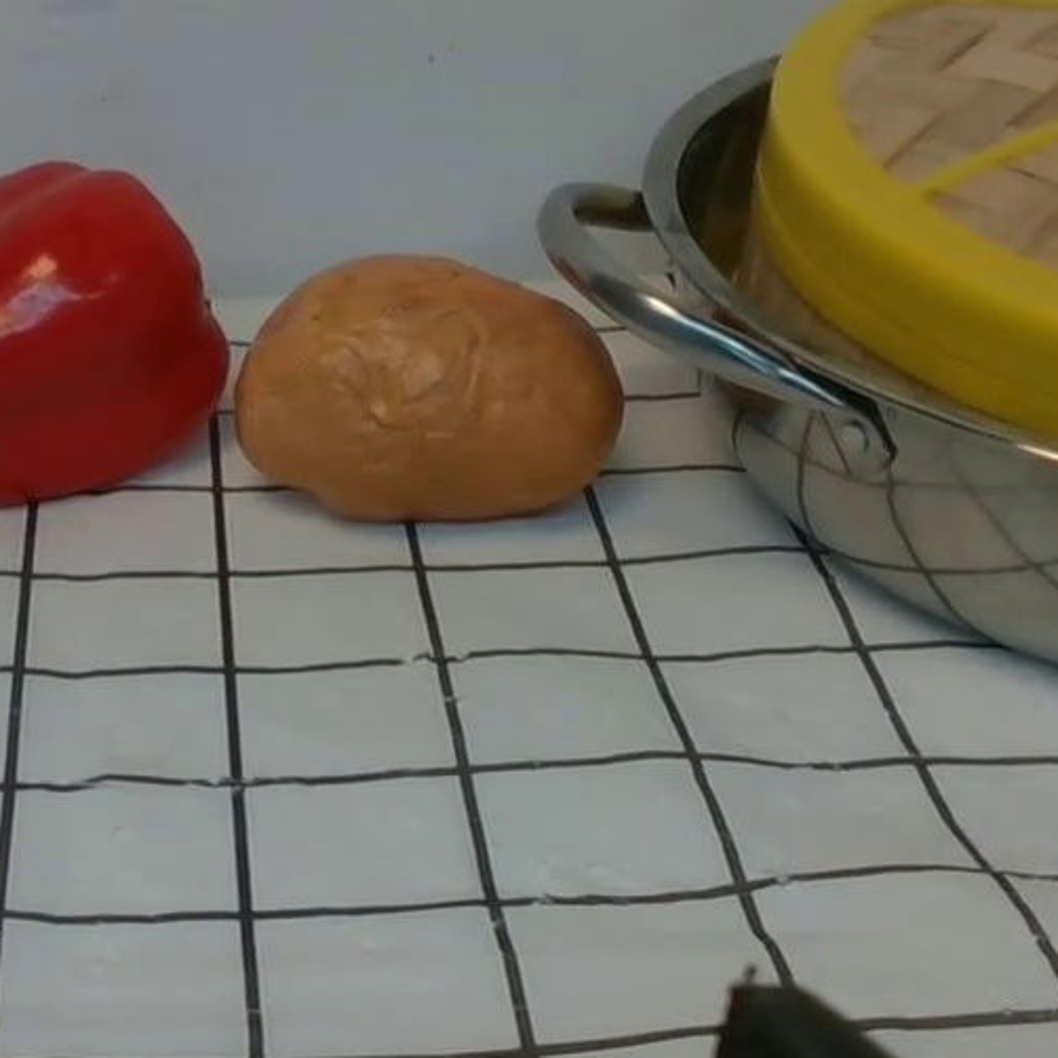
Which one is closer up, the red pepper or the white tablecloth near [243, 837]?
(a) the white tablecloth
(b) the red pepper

a

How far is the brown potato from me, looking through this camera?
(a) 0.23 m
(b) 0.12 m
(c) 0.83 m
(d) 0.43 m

d

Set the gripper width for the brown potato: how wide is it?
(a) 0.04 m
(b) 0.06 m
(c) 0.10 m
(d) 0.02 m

b

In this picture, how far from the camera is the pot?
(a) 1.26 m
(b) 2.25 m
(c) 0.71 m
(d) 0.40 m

d

